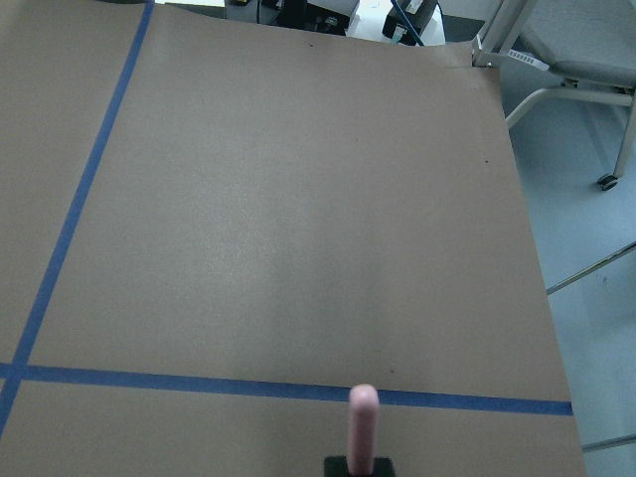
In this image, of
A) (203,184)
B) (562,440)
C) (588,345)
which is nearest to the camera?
(562,440)

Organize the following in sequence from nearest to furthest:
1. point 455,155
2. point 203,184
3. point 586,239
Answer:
point 203,184
point 455,155
point 586,239

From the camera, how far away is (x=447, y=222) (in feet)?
1.39

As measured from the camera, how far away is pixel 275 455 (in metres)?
0.30

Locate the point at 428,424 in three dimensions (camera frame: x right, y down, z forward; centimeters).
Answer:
(7.8, 13.4, 32.8)

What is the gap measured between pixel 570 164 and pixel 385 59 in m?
1.41

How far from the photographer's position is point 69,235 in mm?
363

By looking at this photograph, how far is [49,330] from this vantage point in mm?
325

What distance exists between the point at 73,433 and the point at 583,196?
5.584 ft

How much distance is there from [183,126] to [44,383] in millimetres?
246

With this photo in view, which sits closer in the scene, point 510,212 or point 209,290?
point 209,290

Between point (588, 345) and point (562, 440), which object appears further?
point (588, 345)

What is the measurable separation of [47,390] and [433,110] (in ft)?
1.41

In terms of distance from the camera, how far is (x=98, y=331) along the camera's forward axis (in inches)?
12.95

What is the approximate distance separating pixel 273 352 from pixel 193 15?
396 millimetres

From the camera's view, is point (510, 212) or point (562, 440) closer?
point (562, 440)

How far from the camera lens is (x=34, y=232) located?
1.183ft

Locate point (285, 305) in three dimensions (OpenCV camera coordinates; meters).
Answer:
(-0.026, 0.054, 0.359)

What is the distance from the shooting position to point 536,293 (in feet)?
1.30

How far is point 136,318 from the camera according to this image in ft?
1.11

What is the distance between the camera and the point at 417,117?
0.49 m

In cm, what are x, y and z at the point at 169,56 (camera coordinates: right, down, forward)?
(-15.7, -18.9, 48.1)

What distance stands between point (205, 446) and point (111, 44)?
16.04 inches
